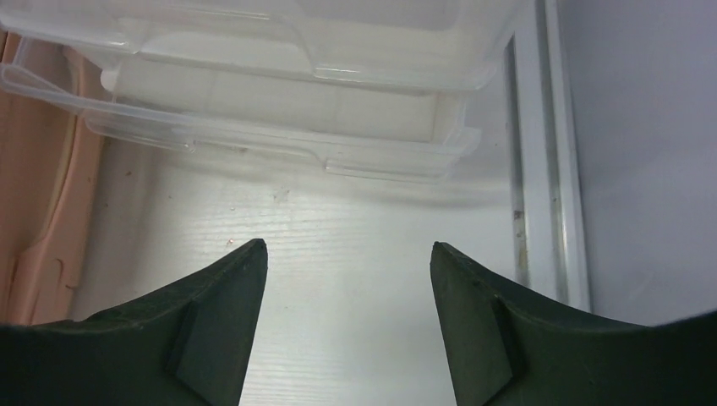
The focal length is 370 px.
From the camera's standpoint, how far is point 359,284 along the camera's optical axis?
279 mm

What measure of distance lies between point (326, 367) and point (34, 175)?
23.6 centimetres

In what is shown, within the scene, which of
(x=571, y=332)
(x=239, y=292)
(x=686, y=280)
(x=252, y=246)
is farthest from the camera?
(x=686, y=280)

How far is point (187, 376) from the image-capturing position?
3.03 inches

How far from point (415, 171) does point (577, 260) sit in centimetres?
15.0

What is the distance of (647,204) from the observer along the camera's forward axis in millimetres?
259

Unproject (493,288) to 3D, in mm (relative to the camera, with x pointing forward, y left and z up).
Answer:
(92, -35, -22)

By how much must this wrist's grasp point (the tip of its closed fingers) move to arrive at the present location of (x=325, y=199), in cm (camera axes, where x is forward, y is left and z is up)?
(14.1, 2.1, 2.1)

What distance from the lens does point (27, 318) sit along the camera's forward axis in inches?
8.77

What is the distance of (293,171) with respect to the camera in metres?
0.296

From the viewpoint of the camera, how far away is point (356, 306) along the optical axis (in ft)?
0.906

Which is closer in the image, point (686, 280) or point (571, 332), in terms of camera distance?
point (571, 332)

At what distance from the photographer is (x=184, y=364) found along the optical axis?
7.6cm

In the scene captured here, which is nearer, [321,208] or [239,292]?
[239,292]

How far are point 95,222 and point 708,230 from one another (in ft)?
1.422

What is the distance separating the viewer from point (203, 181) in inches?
11.77

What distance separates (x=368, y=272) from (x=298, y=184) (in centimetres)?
8.9

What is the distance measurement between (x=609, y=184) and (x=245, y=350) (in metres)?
0.301

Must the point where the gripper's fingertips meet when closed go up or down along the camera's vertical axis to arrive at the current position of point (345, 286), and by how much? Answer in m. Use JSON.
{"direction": "down", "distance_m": 0.045}

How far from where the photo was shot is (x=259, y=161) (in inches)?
11.77

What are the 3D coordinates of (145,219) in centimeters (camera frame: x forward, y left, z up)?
(29.6, 17.1, -1.4)

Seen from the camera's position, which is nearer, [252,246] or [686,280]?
[252,246]

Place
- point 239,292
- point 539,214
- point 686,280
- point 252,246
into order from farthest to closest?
point 539,214 > point 686,280 > point 252,246 > point 239,292

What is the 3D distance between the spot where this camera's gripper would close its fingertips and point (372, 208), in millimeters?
140

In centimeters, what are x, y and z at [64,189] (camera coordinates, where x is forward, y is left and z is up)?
(24.3, 19.5, 0.8)

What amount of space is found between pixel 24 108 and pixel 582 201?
1.373 feet

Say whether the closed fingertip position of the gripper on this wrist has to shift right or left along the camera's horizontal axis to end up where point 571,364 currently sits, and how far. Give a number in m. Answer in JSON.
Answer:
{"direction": "right", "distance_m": 0.035}
